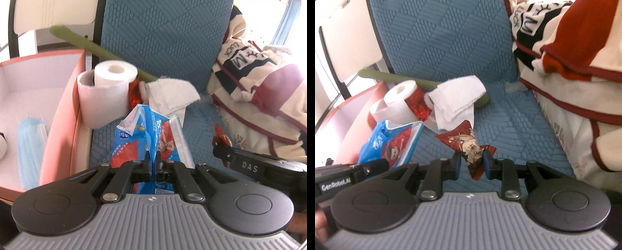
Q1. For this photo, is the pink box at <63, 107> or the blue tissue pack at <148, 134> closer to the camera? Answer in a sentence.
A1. The blue tissue pack is closer.

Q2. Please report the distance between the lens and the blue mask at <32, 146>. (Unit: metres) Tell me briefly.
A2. 0.212 m from the camera.

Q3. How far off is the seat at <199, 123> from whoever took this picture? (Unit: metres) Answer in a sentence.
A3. That's 0.377 m.

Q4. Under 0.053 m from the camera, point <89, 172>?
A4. no

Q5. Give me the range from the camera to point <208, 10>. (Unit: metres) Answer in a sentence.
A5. Point <208, 10> sits about 0.297 m away.

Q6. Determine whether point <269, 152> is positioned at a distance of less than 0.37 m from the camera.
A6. yes

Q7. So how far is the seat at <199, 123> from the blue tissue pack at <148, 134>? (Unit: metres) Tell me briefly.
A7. Close to 0.267 m.

